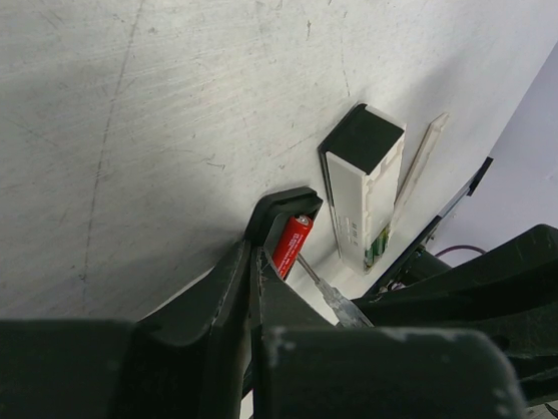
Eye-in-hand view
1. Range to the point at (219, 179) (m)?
0.119 meters
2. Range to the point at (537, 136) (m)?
0.678 meters
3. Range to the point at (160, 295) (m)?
0.129 meters
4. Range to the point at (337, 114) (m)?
0.156 meters
